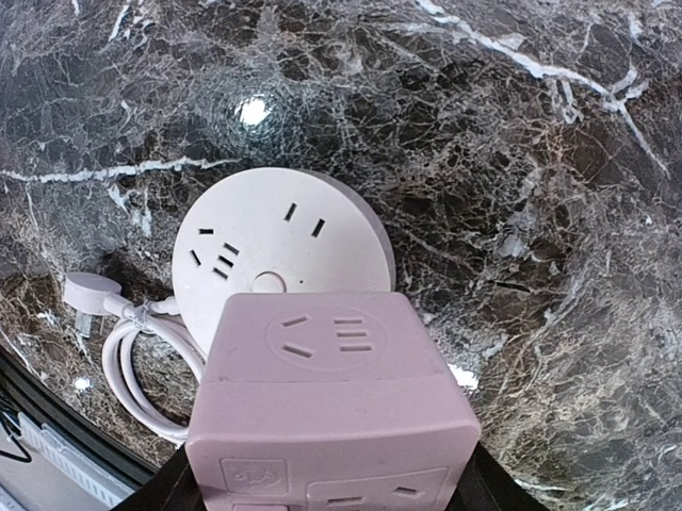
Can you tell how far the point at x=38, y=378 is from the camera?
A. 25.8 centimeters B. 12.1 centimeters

A. 25.8 centimeters

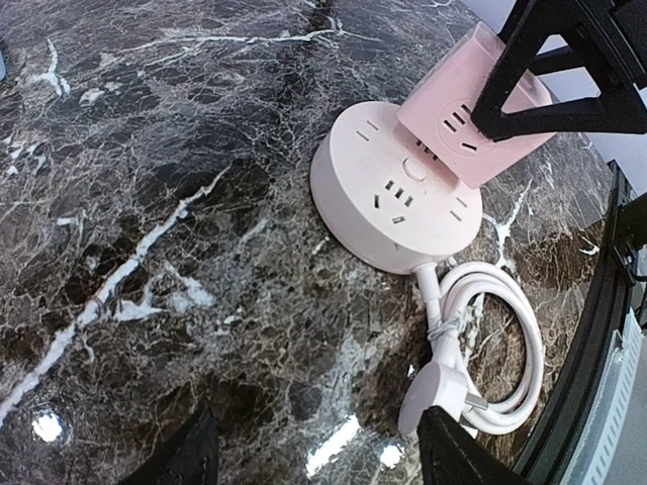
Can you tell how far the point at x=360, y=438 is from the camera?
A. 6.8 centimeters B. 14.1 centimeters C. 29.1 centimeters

B. 14.1 centimeters

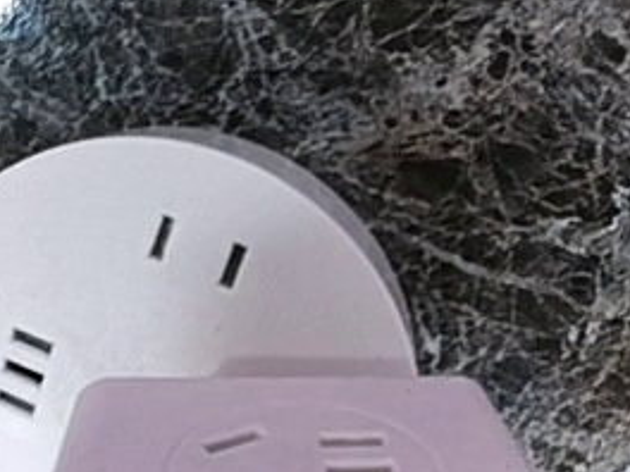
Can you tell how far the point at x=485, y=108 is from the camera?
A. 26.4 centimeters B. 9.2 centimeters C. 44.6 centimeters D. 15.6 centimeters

D. 15.6 centimeters

